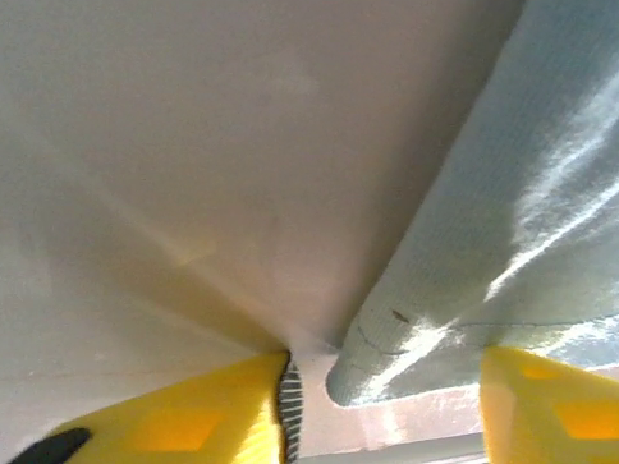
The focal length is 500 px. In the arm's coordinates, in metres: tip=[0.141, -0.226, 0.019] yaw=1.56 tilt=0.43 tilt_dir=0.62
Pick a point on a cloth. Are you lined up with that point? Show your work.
Cloth: pixel (604, 217)
Where the gripper would land: (390, 371)
Offset right in the image: about 0.034 m
Offset up in the image: about 0.033 m
Image right, in the arm's axes = (cos(yaw), sin(yaw)) = (cos(1.56), sin(1.56)) = (0.011, 1.000)
Image up, in the arm's axes = (-sin(yaw), cos(yaw)) = (-1.000, 0.011)
Move = offset right * image right + offset up * image up = 0.034 * (0.011, 1.000) + 0.033 * (-1.000, 0.011) = (-0.033, 0.034) m
New position = tip + move = (0.141, -0.226) + (-0.033, 0.034) = (0.108, -0.192) m
Distance to move = sqrt((-0.033)^2 + 0.034^2) = 0.047 m
Lined up (within 0.02 m)? 0.047 >= 0.02, so no
